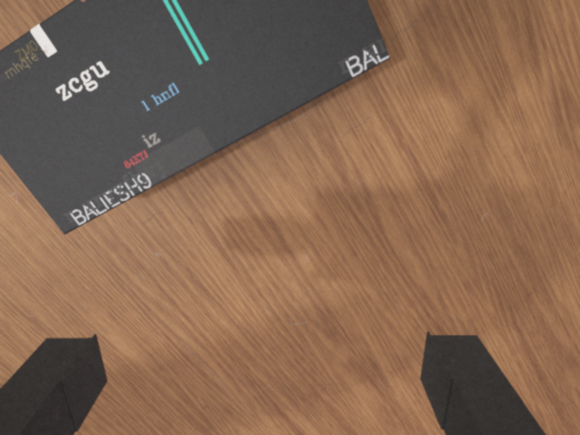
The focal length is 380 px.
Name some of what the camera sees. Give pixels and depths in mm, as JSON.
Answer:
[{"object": "box", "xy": [163, 89], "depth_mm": 135}]

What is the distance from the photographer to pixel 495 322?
0.756 ft

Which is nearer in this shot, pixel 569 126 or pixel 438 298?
pixel 569 126

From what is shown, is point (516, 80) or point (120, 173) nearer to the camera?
point (120, 173)

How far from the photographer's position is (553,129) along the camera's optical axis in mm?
189

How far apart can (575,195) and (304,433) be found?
0.738ft

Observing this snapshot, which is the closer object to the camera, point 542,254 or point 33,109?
point 33,109

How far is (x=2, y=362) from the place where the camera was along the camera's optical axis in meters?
0.245

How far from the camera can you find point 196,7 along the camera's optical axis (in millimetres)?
126

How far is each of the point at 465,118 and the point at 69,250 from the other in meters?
0.225

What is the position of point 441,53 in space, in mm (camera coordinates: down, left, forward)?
(-77, -71, 177)

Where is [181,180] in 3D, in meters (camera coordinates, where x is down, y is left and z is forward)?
(-0.019, 0.057, 0.200)

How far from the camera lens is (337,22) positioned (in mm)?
127

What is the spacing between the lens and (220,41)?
12.9 centimetres

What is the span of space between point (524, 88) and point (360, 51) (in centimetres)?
10.3

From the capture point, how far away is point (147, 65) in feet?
0.433

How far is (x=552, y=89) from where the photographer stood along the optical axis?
0.598ft

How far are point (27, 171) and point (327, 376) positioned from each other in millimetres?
201
